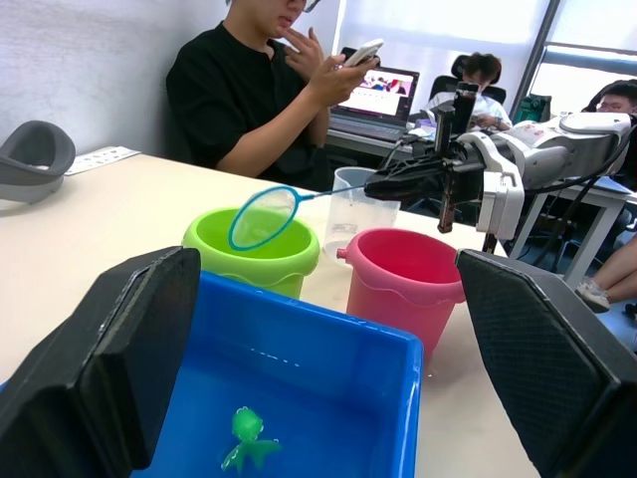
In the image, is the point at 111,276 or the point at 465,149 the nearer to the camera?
the point at 111,276

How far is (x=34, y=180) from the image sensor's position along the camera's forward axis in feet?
1.790

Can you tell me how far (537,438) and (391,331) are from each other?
0.694 feet

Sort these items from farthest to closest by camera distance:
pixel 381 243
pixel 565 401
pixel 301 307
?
1. pixel 381 243
2. pixel 301 307
3. pixel 565 401

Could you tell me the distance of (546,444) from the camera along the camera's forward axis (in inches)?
2.56

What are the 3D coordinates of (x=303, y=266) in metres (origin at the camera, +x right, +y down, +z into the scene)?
(-0.009, 0.024, 0.333)

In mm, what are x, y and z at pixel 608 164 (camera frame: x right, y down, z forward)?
(286, -71, 374)

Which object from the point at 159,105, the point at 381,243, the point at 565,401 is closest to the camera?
the point at 565,401

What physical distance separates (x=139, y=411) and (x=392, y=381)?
9.47 inches

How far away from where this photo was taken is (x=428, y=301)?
0.316 meters

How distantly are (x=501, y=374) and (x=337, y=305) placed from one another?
0.350 meters

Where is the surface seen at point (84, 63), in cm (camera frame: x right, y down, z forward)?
(-42.8, -32.7, 73.1)

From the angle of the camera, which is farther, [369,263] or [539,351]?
[369,263]

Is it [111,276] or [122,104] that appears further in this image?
[122,104]

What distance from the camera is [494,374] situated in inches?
3.23

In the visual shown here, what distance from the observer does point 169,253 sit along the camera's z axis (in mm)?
83

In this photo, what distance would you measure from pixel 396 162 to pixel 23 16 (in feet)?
2.126

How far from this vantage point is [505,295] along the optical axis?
7.7cm

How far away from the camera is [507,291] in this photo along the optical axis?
0.076m

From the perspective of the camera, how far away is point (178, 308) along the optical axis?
0.081 m

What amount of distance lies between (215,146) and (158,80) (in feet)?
0.687

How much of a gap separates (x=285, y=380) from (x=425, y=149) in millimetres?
251

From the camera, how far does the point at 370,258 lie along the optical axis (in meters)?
0.388
